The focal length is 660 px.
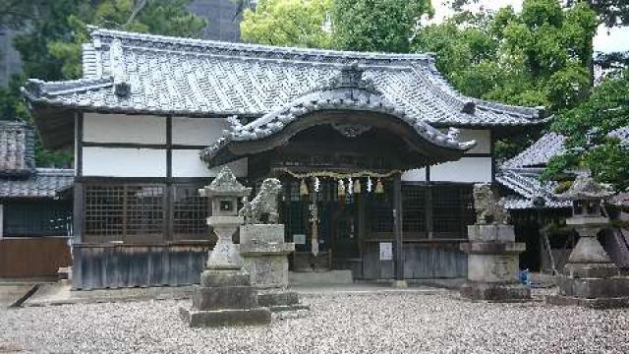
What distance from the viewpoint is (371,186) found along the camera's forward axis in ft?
62.1

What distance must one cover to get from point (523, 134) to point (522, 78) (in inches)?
410

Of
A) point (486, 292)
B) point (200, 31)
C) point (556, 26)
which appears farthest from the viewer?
point (200, 31)

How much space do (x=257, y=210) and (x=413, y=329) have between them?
3.84 m

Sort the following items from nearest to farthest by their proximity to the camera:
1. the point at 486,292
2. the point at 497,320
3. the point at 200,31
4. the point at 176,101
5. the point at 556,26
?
the point at 497,320
the point at 486,292
the point at 176,101
the point at 556,26
the point at 200,31

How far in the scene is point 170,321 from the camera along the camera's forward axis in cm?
1203

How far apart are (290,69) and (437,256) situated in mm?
8052

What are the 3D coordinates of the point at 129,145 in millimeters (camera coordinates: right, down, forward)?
(-4976, -858, 17781)

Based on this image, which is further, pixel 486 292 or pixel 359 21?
pixel 359 21

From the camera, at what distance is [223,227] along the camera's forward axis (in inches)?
464

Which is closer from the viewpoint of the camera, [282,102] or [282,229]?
[282,229]

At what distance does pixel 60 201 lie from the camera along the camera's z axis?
24422mm

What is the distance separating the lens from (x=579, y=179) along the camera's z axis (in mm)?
14305

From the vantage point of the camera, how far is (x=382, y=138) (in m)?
18.0

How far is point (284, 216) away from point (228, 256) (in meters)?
7.55

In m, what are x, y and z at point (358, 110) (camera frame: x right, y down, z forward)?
(1.06, -1.60, 16.02)

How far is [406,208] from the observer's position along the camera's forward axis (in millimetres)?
19812

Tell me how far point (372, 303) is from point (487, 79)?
63.5 feet

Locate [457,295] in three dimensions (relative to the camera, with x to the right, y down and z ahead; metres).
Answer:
(3.49, 2.89, 16.16)

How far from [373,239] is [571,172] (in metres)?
5.75

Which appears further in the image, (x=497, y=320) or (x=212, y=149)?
(x=212, y=149)

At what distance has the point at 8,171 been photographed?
2411 centimetres

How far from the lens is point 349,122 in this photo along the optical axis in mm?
16406
